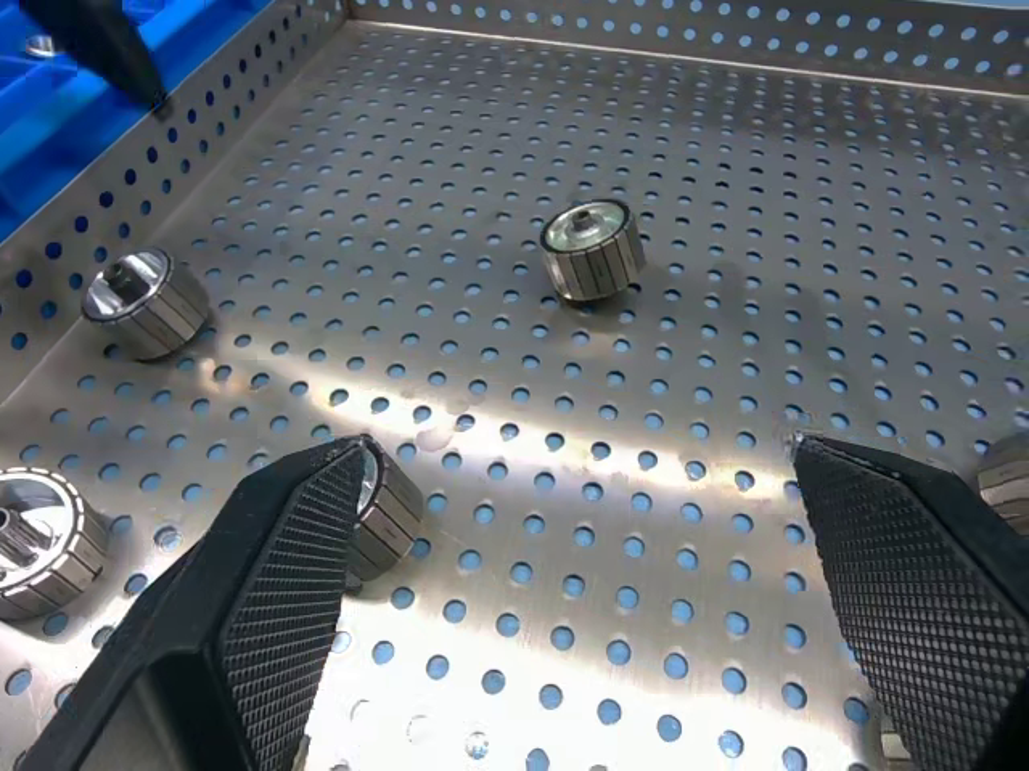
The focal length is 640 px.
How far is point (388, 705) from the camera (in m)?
0.169
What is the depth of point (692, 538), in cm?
19.7
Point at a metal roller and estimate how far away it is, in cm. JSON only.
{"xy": [590, 241], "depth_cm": 24.0}
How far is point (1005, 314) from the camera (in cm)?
25.4
